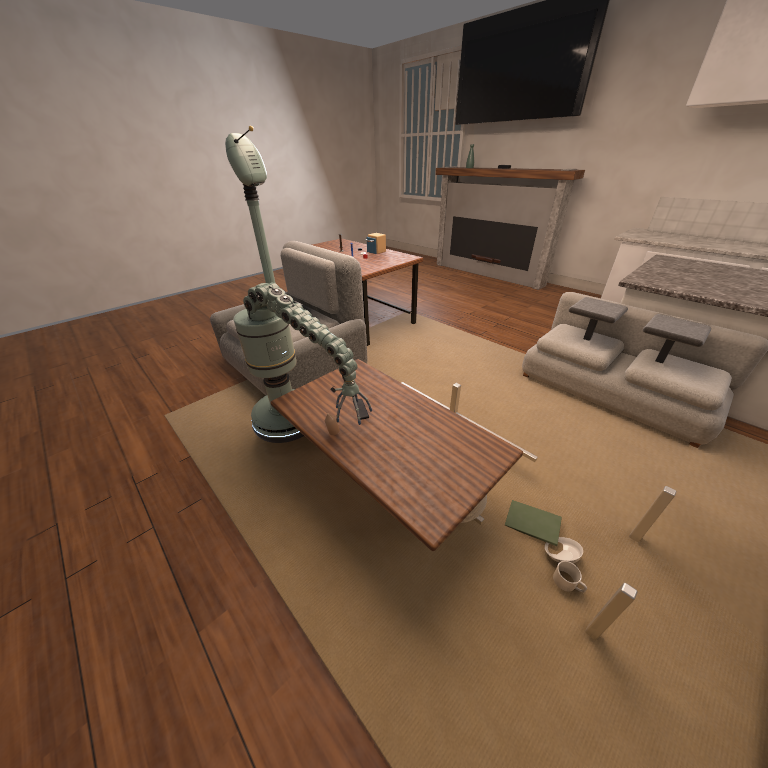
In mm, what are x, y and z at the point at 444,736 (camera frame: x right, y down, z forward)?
(212, 1234, 1162)

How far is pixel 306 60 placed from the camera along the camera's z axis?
4913 millimetres

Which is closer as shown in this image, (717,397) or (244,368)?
(717,397)

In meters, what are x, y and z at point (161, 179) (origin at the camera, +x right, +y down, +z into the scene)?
(-2.899, -2.665, 4.325)

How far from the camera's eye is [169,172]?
4.352 m

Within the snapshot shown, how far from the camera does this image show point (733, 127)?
3.184 metres

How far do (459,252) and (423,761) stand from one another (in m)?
5.619

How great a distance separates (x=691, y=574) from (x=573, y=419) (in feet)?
3.643

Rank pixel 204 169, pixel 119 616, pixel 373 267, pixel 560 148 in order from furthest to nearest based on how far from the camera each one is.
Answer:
pixel 204 169 → pixel 560 148 → pixel 373 267 → pixel 119 616

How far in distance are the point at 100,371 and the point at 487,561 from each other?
3.728m

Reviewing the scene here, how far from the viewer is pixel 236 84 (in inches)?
175.66

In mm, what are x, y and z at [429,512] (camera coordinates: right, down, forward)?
(192, 542, 1399)

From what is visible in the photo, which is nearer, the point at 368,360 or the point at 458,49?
the point at 368,360

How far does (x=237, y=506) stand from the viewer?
193.3cm

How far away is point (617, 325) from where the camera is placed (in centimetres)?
268.7

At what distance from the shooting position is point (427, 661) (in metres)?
1.332

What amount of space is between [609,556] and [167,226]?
5875 mm

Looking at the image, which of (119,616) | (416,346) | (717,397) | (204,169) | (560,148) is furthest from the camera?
(204,169)

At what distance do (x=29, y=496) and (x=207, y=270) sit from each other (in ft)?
13.096

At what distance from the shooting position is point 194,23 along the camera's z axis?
395.6 cm

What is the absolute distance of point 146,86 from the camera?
3.894 metres

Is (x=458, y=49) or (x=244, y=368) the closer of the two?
(x=244, y=368)

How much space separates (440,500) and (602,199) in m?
4.600
